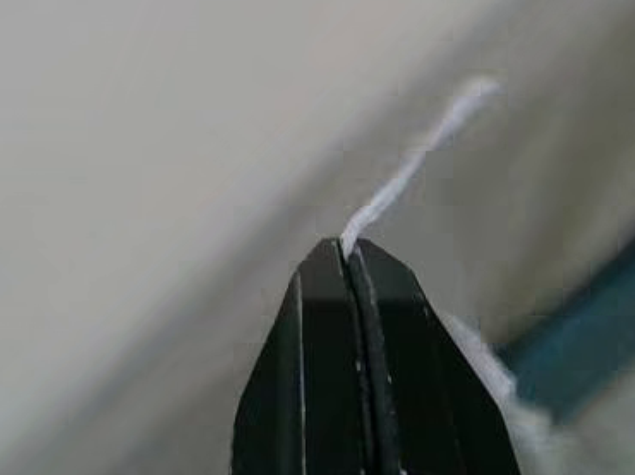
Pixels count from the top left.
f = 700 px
- How far off is the point at x=474, y=427 from whoever took this picture?
- Around 2.9 inches.
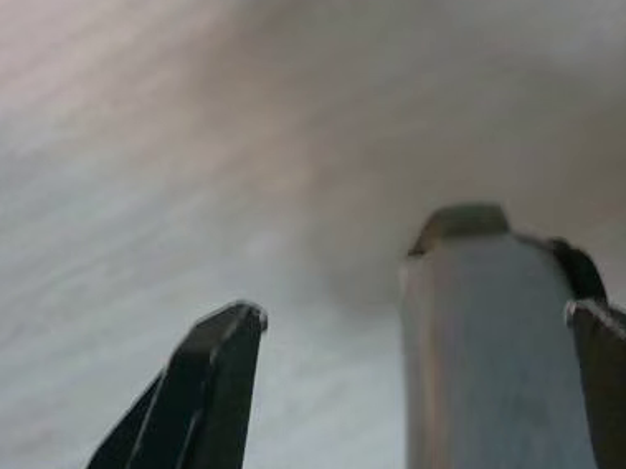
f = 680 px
- How far off is the point at x=119, y=213 from whoever took this picture?
- Around 21.6 inches.
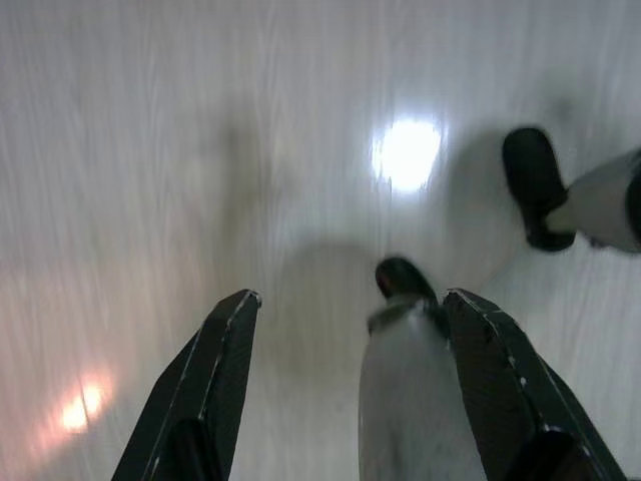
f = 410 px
- How far off is the point at x=152, y=119 from whoever took this picture?
- Around 23.0 inches.
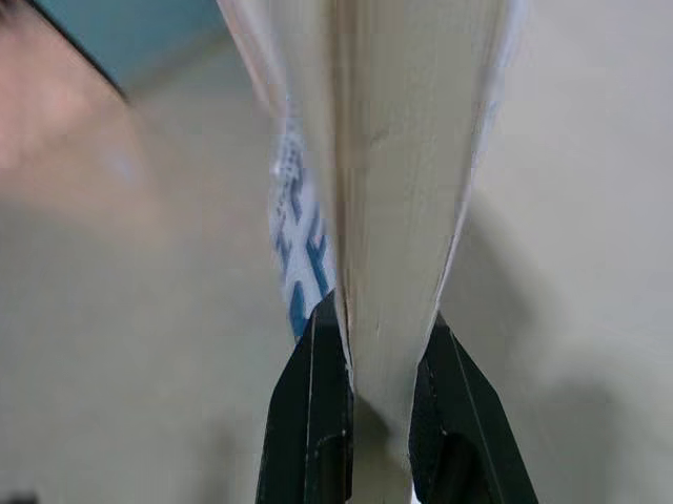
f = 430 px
- How far off is the point at x=449, y=204 from whoever took this picture?
- Around 2.3 inches.
